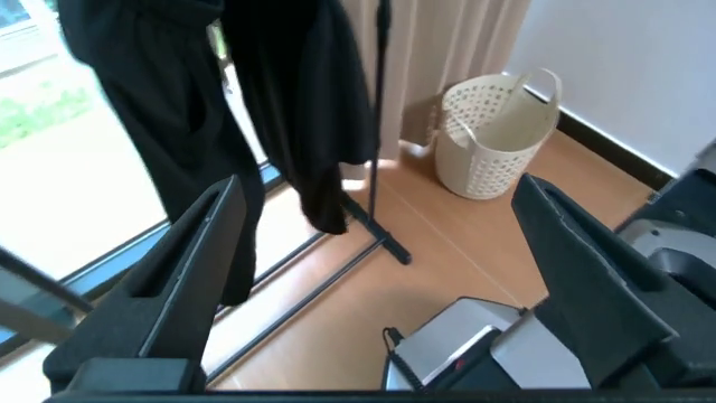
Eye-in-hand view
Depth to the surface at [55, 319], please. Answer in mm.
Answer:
1109 mm
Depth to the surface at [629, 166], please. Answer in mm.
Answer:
1522 mm
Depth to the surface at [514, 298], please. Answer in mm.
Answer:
1251 mm
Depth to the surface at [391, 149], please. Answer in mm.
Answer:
1451 mm
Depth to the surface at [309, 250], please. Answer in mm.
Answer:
1374 mm
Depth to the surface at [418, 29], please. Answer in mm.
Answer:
1091 mm
